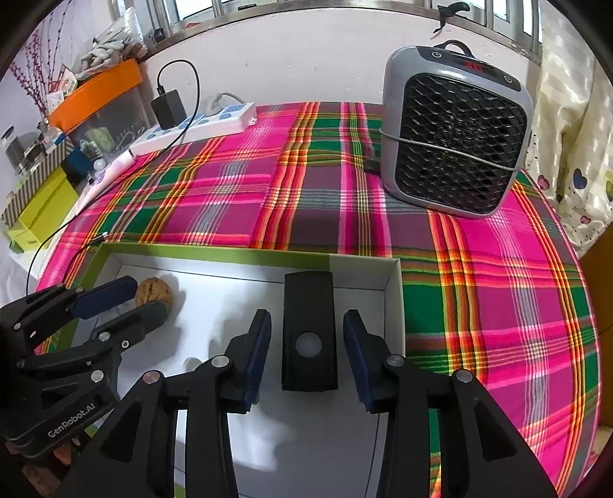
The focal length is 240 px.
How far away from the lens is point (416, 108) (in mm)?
117

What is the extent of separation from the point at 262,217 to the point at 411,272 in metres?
0.12

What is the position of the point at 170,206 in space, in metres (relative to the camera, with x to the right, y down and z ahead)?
(-0.145, -0.055, 0.221)

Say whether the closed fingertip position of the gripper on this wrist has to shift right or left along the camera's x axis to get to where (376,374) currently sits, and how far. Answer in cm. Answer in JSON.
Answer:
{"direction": "right", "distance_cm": 2.4}

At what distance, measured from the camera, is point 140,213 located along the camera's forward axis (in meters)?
0.23

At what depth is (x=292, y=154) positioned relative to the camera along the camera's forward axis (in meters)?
0.24

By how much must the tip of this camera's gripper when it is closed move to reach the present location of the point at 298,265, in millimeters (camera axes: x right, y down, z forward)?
(-5, -32, 4)

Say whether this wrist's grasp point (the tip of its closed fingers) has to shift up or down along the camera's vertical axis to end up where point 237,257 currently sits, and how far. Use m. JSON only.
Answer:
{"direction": "up", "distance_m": 0.036}

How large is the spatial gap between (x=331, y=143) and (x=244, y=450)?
29.8 cm

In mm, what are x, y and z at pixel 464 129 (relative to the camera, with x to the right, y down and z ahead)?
(105, -84, 112)

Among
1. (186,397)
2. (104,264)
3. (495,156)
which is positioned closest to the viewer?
(186,397)

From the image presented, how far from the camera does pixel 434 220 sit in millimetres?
173

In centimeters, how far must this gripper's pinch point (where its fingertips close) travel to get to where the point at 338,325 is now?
1.9

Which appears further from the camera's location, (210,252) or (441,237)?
(441,237)

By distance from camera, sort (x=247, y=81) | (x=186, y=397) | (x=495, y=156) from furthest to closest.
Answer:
1. (x=247, y=81)
2. (x=495, y=156)
3. (x=186, y=397)

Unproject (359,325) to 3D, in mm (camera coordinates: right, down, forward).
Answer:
(25, 31, 102)

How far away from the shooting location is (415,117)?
12.2 centimetres

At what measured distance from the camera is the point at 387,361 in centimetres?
7.6

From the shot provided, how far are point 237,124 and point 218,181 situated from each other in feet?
0.41

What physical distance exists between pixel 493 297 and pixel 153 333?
0.823ft

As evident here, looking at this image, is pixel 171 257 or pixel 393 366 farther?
pixel 171 257

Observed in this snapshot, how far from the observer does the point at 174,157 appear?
0.30m

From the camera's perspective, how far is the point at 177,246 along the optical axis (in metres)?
0.14

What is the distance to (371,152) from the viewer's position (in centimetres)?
23.9

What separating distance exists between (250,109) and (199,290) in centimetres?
30.1

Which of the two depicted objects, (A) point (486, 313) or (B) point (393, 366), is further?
(A) point (486, 313)

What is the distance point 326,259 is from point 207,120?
32.2 cm
